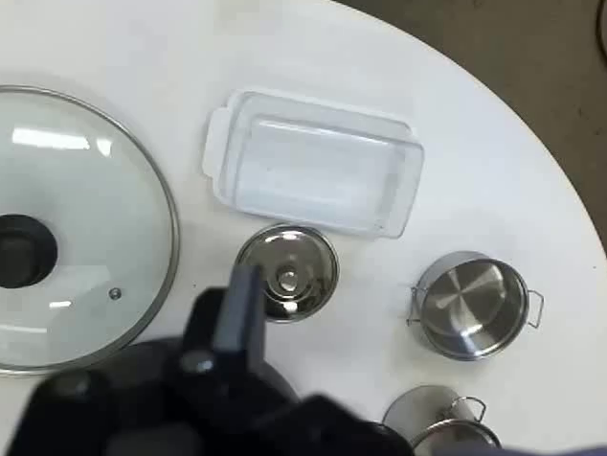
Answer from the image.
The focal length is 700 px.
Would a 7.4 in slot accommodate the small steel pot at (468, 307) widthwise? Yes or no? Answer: yes
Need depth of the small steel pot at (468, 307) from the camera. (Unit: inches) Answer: 22.9
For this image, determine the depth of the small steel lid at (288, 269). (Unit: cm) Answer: 59.1
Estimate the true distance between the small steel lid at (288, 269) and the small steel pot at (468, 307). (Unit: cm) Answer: 15.3
